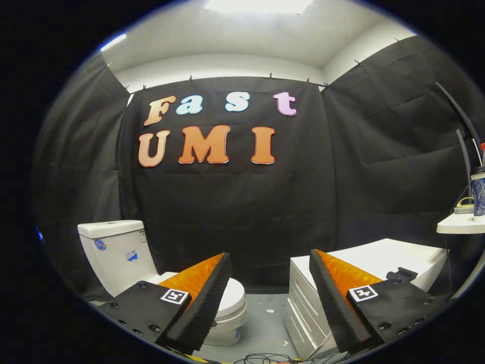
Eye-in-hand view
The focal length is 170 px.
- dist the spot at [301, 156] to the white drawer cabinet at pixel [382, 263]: 1.03 m
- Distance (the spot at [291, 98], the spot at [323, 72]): 1.48 m
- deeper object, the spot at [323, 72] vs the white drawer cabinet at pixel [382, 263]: the spot at [323, 72]
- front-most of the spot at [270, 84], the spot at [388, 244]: the spot at [388, 244]
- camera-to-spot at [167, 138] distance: 1.26 m
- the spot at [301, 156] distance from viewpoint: 1.21 m
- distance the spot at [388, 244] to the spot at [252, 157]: 1.09 m
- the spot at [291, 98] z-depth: 1.27 m
